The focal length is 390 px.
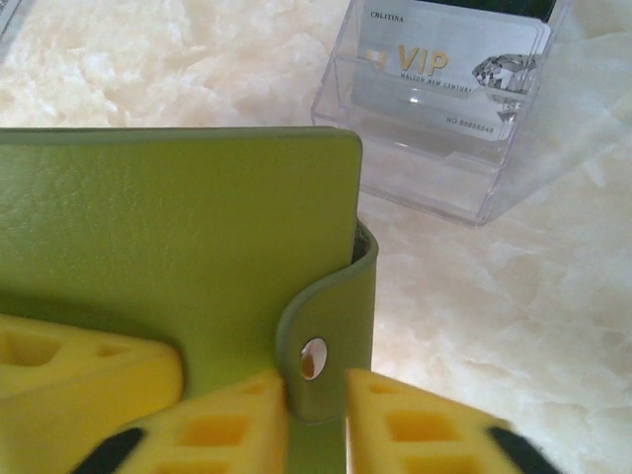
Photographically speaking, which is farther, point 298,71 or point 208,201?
point 298,71

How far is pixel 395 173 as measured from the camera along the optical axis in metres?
0.237

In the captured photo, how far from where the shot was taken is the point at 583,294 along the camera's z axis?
0.642 ft

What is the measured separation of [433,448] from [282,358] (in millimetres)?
38

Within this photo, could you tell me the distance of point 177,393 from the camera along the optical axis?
89 millimetres

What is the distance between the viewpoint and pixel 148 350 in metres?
0.081

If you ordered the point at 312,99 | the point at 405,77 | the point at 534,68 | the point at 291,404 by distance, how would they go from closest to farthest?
the point at 291,404
the point at 534,68
the point at 405,77
the point at 312,99

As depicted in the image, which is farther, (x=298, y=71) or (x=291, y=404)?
(x=298, y=71)

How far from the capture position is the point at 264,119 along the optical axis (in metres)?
0.273

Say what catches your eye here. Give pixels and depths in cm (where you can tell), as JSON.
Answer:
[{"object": "clear case", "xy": [434, 109]}, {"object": "snap strap", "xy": [321, 346], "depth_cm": 9.2}]

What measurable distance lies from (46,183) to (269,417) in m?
0.056

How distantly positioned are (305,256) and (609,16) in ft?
0.843

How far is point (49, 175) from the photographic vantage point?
2.62 inches

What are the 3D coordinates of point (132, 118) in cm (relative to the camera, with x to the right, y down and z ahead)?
(-14.7, -9.9, 30.8)

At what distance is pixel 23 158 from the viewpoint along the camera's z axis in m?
0.065

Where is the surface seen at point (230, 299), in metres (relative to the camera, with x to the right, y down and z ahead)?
(-0.018, 0.013, 0.084)

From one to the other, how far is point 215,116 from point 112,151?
23.5cm

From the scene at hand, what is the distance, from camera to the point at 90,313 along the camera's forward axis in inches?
3.12
